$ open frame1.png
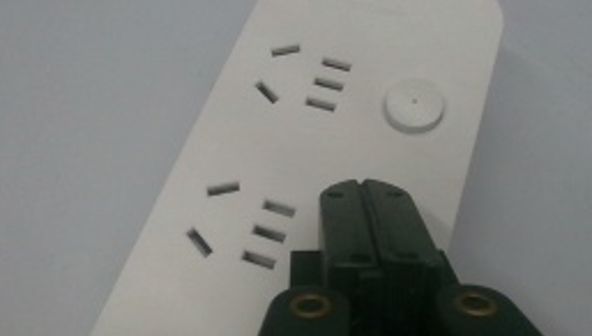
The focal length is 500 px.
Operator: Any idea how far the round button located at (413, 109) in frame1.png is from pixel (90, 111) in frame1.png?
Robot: ~108 mm.
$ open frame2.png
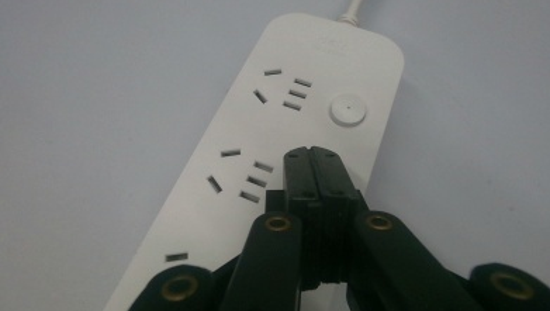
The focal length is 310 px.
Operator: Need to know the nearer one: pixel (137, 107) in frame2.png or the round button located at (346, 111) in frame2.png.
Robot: The round button located at (346, 111) in frame2.png.
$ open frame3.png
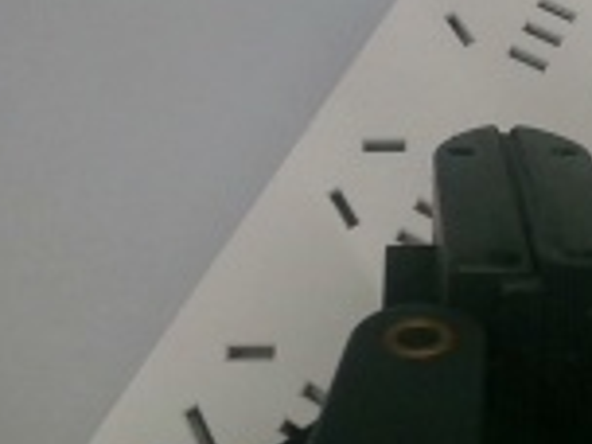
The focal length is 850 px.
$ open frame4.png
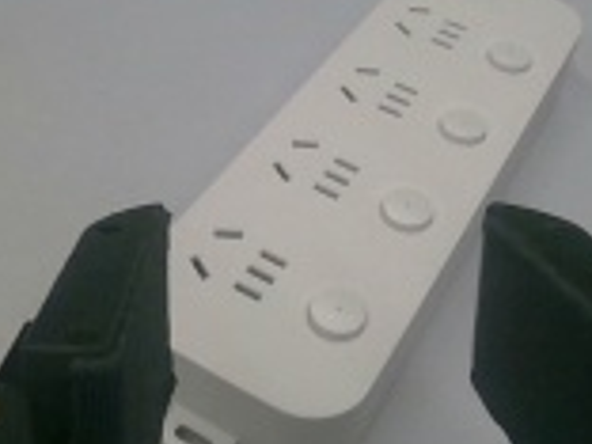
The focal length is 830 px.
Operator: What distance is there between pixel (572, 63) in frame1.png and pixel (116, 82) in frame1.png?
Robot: ~152 mm.
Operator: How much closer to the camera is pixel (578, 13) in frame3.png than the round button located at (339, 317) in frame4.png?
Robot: 50 mm.
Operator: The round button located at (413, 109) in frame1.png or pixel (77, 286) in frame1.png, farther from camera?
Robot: Pixel (77, 286) in frame1.png.
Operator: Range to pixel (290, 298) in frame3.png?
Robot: ~142 mm.
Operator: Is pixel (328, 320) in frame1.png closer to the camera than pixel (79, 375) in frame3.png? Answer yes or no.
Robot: Yes.
